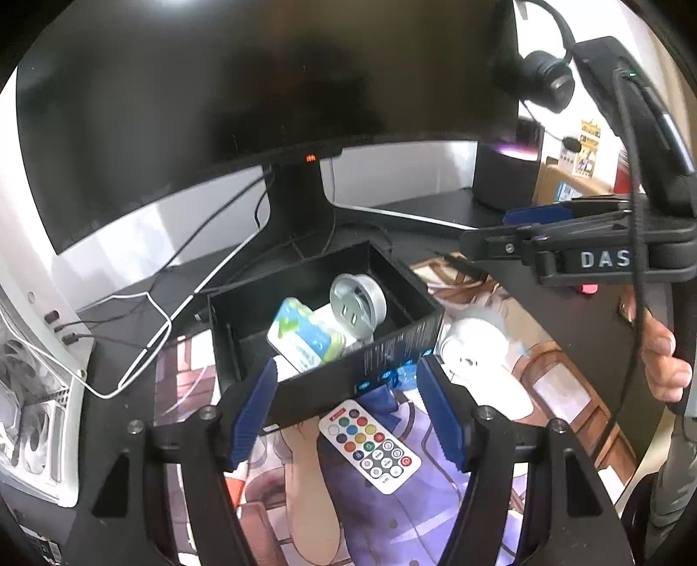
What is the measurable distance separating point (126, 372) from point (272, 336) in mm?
222

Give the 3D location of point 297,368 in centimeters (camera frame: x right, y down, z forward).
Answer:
(-4.3, 7.1, 22.9)

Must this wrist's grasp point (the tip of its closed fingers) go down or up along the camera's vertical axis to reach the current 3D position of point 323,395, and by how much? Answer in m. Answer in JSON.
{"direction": "down", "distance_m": 0.048}

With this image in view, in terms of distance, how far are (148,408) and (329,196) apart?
0.483m

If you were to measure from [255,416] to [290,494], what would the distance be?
5.60 inches

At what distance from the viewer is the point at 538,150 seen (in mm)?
359

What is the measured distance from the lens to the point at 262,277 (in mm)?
244

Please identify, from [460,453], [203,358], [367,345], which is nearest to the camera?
[460,453]

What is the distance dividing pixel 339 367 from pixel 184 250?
1.810 ft

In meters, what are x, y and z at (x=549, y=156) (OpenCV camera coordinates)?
(0.576, -0.379, 0.525)

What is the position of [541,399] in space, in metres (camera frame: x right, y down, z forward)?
(0.189, 0.107, 0.193)

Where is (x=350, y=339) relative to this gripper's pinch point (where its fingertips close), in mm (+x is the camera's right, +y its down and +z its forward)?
(4, 12, 113)

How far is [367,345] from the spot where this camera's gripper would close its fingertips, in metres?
0.050

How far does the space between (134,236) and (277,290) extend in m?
0.492

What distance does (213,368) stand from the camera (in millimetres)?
255

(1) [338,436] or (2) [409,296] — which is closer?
(1) [338,436]

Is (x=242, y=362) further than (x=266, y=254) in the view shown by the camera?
No

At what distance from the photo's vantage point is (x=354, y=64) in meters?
0.181

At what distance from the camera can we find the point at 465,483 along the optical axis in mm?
154

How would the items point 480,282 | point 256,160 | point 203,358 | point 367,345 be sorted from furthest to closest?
point 480,282, point 203,358, point 256,160, point 367,345

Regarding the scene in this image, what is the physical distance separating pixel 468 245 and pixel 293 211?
32.8cm

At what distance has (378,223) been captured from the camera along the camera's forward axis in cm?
43.2

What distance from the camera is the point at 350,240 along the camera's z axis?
416mm

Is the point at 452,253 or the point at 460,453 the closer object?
the point at 460,453

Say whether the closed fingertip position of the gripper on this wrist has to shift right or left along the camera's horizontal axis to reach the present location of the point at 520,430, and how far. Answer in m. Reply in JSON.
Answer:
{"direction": "right", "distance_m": 0.053}

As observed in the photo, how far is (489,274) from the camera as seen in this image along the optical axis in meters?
0.332

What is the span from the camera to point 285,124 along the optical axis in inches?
7.91
